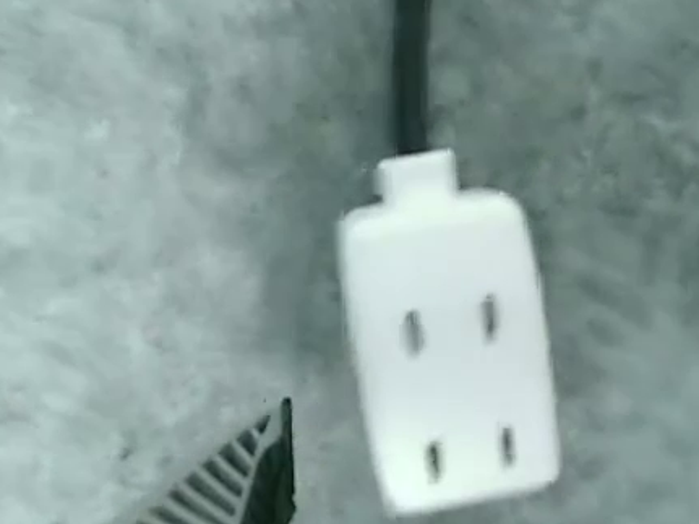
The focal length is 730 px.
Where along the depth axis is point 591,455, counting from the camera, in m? About 0.141 metres.
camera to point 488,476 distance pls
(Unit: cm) 11.5 centimetres from the camera.
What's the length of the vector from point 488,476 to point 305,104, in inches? Straight line: 2.6 inches.
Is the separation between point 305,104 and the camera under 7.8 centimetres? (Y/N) N
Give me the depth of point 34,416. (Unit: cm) The camera is 13.4 centimetres from point 34,416.
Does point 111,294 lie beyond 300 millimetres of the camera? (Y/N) N
